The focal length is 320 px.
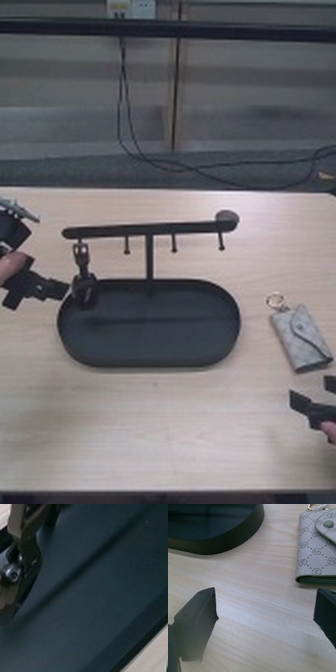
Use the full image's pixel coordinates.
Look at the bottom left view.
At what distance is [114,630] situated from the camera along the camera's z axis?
29.6 centimetres

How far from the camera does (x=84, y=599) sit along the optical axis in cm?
29.8

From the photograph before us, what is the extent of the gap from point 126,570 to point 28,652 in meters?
0.125

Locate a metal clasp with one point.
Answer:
(19, 550)

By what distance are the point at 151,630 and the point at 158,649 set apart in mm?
18

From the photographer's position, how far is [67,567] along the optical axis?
0.306 meters

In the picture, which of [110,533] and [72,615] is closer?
[72,615]

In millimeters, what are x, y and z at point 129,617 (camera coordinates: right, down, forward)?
(40, 27, 305)

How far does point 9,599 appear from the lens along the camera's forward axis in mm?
198

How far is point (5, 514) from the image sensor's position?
0.312 m

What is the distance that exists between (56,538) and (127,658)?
13.0 cm

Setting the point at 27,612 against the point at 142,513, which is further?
the point at 142,513

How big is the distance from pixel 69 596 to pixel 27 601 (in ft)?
0.130

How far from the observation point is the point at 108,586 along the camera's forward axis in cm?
31.0

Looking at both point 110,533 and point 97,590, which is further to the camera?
point 110,533

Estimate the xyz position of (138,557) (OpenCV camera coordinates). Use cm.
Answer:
(5.1, -2.9, 33.1)

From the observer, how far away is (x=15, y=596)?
0.199 metres

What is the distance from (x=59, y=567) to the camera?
303 mm
